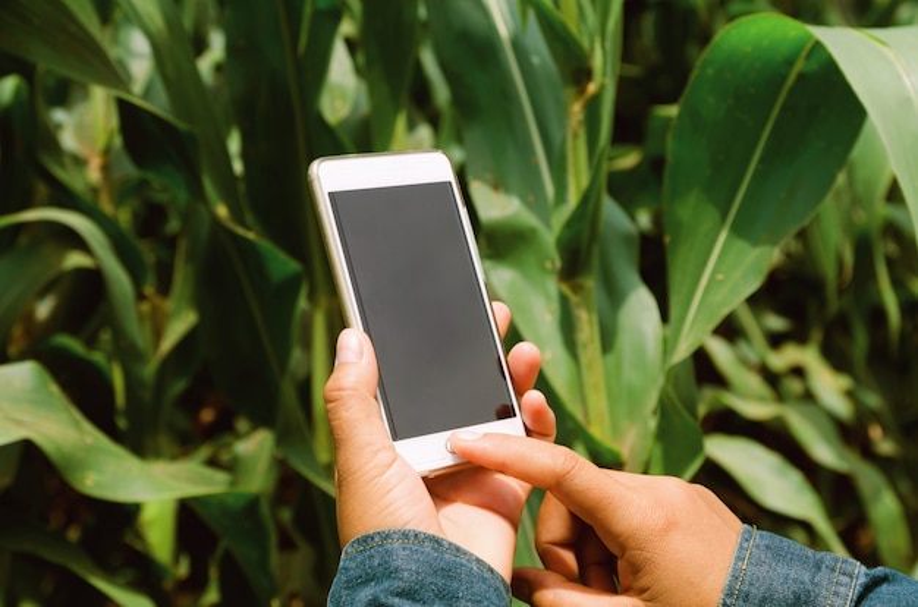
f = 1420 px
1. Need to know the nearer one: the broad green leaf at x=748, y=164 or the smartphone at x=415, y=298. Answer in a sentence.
It's the smartphone.
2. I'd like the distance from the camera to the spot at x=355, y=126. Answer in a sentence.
The depth is 36.2 inches.
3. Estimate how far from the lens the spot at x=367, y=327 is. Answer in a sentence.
It's about 24.8 inches away.
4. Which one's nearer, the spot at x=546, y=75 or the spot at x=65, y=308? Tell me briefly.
Going with the spot at x=546, y=75.
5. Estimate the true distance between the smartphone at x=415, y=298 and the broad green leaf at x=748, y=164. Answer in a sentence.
The distance is about 8.6 inches.
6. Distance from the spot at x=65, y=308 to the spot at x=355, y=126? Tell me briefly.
8.8 inches or so.
